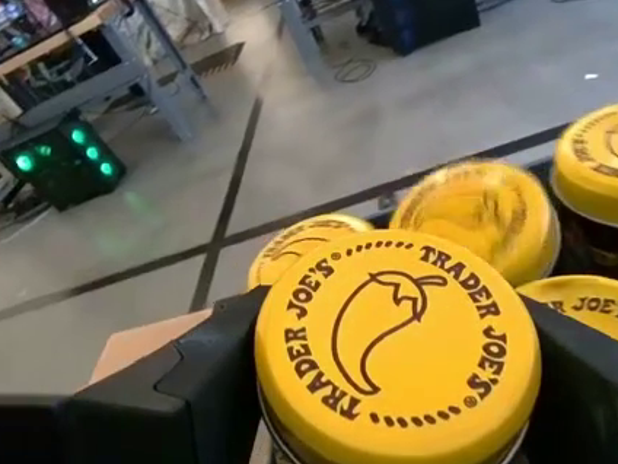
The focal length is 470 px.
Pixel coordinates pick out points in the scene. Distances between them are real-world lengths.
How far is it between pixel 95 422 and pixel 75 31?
292.1 cm

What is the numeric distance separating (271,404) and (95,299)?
211.6 cm

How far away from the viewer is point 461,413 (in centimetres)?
6.9

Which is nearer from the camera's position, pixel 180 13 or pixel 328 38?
pixel 328 38

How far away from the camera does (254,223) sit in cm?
189.8

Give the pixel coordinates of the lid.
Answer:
[300,454]

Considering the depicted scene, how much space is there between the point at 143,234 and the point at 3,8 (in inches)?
66.10

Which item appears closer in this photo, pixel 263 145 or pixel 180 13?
pixel 263 145

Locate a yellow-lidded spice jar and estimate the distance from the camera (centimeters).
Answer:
[397, 348], 7.7 centimeters

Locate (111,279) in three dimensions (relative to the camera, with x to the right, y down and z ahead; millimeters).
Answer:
(-840, 203, 2058)

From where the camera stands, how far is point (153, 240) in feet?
7.050

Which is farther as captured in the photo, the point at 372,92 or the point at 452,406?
the point at 372,92

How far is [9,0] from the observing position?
2.759m

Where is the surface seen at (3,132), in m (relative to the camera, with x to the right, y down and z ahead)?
(-1.859, -0.609, 2.964)

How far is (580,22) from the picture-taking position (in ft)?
6.394

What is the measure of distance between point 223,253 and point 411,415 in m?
1.800

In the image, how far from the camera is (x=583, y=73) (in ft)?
5.532

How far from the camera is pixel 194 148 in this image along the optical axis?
8.992 feet

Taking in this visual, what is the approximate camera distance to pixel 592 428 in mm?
69
